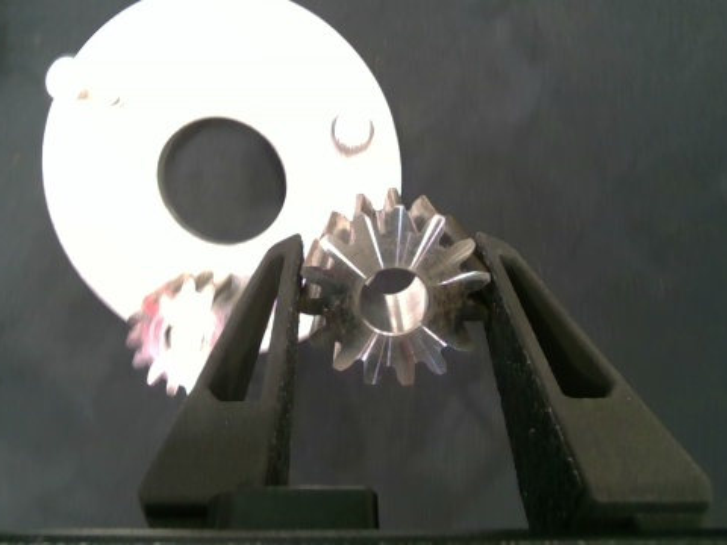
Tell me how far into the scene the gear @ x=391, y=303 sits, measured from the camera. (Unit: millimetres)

112

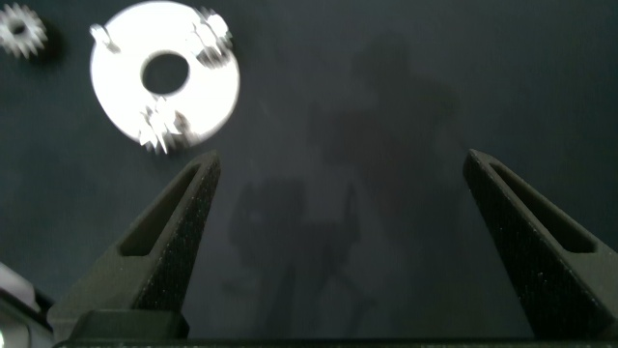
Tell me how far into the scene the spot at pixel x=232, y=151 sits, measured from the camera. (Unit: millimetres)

315

